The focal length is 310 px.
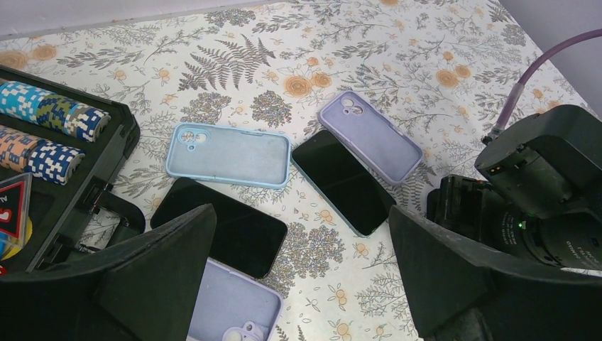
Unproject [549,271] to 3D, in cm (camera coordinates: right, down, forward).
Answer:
(5.7, 2.2, 6.9)

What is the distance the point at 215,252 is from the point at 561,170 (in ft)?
1.030

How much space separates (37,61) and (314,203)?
0.420 meters

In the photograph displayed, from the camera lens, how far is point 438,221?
32.2 cm

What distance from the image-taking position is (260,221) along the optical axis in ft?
1.184

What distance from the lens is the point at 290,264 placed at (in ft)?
1.162

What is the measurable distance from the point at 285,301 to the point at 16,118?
34.7 centimetres

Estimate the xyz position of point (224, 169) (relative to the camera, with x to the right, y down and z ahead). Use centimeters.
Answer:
(-9.8, -0.5, 38.5)

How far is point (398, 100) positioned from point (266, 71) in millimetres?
211

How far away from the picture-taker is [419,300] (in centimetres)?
11.0

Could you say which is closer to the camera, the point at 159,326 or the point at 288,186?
the point at 159,326

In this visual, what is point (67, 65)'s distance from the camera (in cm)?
41.5

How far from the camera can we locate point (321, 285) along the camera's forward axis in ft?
1.149

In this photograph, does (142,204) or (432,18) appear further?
(432,18)

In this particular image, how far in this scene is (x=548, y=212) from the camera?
0.212 metres

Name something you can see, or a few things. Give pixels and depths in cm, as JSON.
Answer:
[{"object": "dark phone", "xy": [343, 183], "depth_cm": 39.8}, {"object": "empty lilac phone case", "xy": [370, 136], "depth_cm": 44.0}, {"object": "empty light blue phone case", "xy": [228, 155], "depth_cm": 39.4}]

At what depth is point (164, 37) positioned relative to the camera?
46.2 cm

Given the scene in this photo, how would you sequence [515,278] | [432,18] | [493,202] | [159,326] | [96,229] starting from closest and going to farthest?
[515,278] → [159,326] → [493,202] → [96,229] → [432,18]
